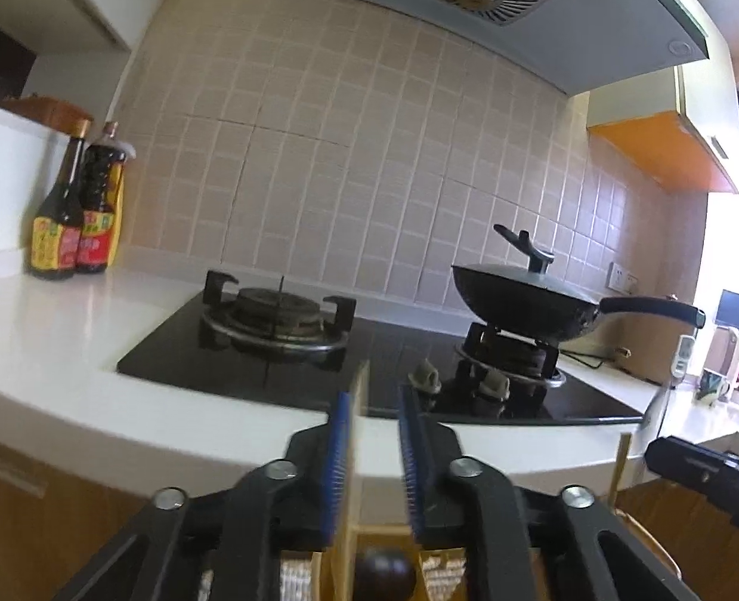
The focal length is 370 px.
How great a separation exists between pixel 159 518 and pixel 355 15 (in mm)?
972

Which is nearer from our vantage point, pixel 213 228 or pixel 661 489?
pixel 661 489

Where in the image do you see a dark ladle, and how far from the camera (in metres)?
[378, 576], 0.131 metres

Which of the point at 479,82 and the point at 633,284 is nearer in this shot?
the point at 479,82

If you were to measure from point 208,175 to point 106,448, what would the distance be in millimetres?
656

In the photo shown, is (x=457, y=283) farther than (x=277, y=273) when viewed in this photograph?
No

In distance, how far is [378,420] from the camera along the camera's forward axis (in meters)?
0.322

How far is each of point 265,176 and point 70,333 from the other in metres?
0.539

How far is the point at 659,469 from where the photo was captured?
122 millimetres

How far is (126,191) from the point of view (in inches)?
25.95

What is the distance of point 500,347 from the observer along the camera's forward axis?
2.021 feet

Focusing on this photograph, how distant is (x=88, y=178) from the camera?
0.497 m

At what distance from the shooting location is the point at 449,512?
0.065 meters

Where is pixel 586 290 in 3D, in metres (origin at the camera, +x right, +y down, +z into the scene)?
(0.668, -0.033, 0.994)

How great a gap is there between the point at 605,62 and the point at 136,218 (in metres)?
1.181

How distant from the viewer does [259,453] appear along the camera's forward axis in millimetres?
225

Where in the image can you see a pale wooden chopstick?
(356, 421)

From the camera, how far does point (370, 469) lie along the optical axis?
0.787ft

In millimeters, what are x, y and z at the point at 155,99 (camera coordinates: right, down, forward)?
(-482, -455, 632)
